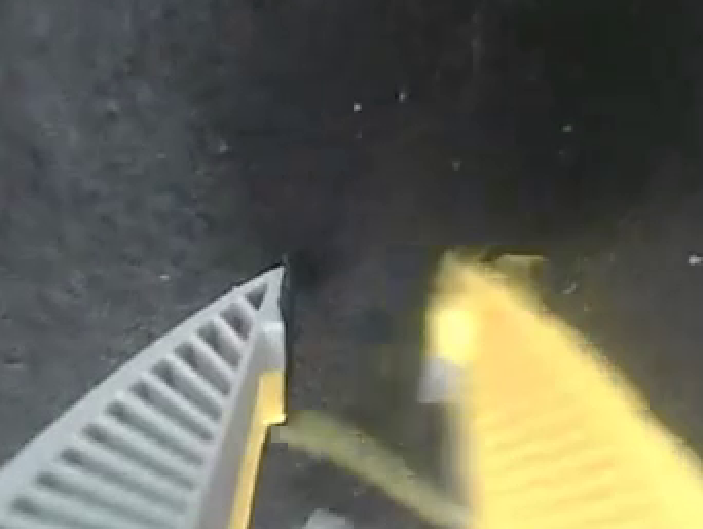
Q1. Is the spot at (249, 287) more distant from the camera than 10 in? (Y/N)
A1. N

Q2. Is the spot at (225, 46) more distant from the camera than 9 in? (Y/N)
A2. N

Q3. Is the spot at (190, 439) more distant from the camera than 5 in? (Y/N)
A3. N

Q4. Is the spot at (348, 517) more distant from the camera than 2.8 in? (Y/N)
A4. Y

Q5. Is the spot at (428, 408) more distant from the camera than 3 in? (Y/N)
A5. Y

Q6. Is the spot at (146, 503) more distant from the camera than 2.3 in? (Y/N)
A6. Y

